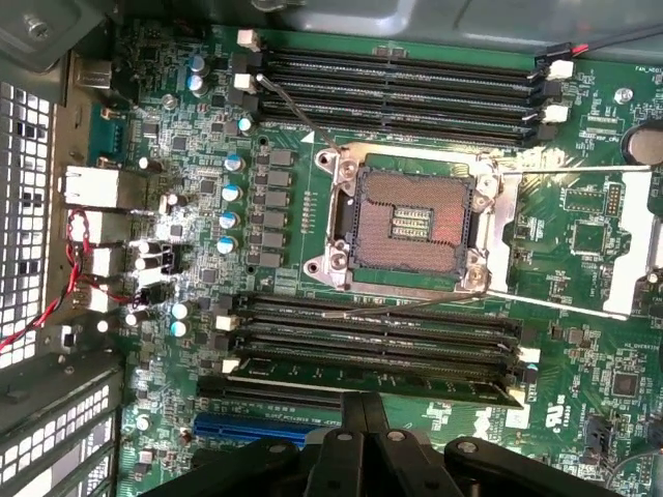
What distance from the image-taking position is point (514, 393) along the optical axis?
19.3 centimetres

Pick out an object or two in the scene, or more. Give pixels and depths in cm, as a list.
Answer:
- CPU socket (408, 222): 20.9 cm
- ram (435, 383): 19.9 cm

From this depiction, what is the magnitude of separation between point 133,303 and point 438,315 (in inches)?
6.31

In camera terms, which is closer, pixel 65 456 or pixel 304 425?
pixel 65 456

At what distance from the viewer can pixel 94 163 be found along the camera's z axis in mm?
202

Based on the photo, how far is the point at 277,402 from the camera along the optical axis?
0.206 m

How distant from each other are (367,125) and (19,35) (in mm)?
142

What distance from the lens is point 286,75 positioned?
0.666 feet

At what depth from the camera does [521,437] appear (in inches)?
8.42

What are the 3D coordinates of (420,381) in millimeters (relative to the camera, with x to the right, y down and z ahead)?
(44, 63, 200)

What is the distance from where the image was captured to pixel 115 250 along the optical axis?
204mm

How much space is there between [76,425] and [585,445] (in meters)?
0.252

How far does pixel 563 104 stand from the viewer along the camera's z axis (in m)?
0.204

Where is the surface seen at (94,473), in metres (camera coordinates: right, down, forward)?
(-0.120, 0.112, 0.204)

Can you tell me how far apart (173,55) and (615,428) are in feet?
0.990

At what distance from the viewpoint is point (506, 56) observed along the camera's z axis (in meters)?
0.202
